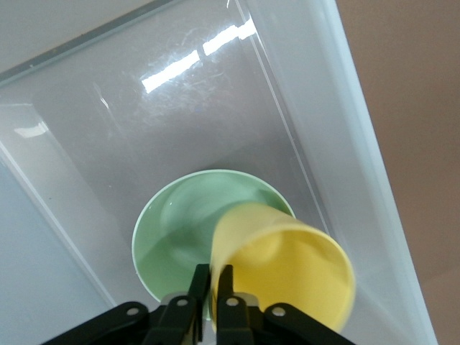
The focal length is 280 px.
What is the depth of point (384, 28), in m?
0.208
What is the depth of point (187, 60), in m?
0.201
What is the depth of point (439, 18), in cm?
21.0
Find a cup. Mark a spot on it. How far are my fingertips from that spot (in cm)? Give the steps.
Where the fingertips would meet: pixel (214, 280), depth ≈ 16.4 cm
Cup: pixel (286, 261), depth ≈ 20.6 cm
Forward = object depth − fingertip depth = 20.6 − 16.4 = 4.2 cm
Right of the fingertips ≈ 5.0 cm
Down from the fingertips ≈ 0.2 cm
Distance = √(forward² + right² + down²) = √(4.2² + 5.0² + 0.2²) = 6.5 cm
